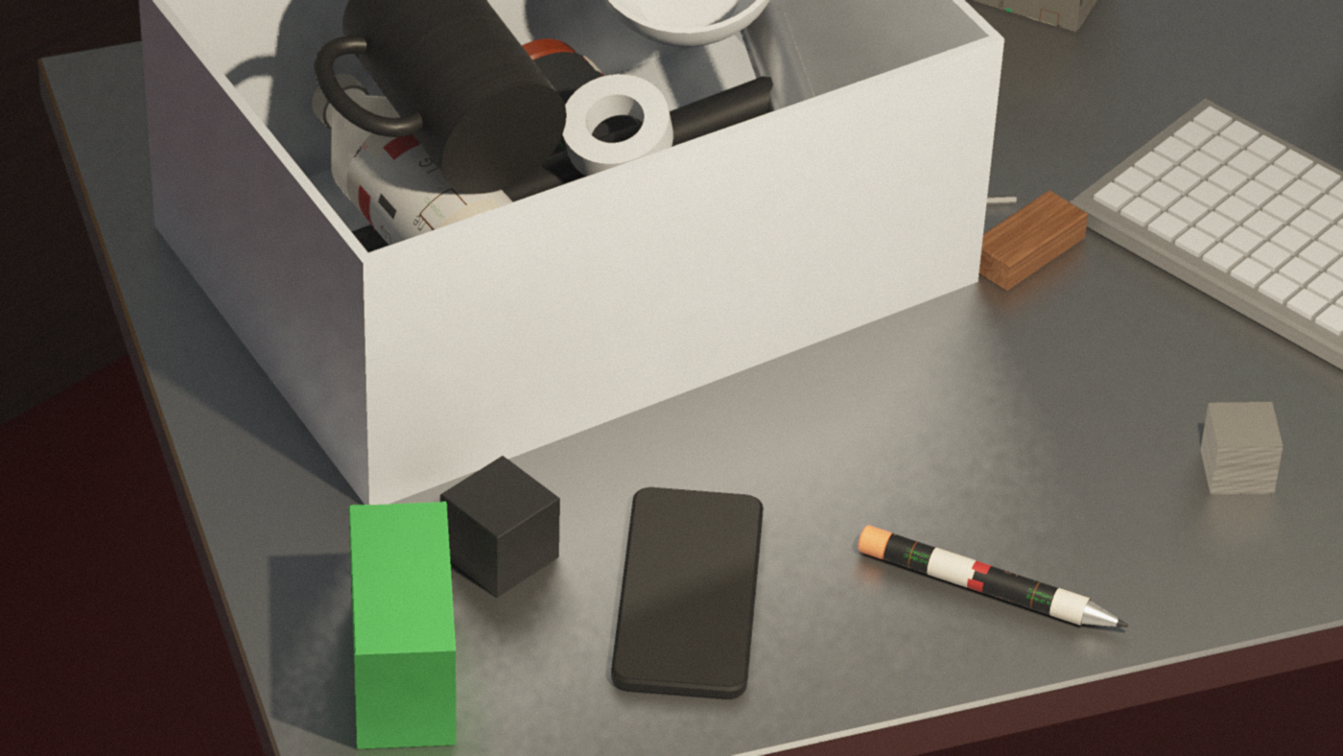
| sensor-to-block located at (1030, 239) distance | 2.27 meters. |
| direct distance the marker located at (984, 578)–the block located at (1030, 239) | 0.26 meters. |
| estimated depth of the marker located at (984, 578) | 2.08 meters. |
| nearest to cam (the surface at (124, 358)|the cube located at (1241, 448)) | The cube located at (1241, 448). |
| the surface at (451, 113) distance from lens | 2.10 meters. |
| the cube located at (1241, 448) → the surface at (250, 247) length | 0.53 meters. |
| measured depth of the surface at (240, 697) | 3.21 meters. |
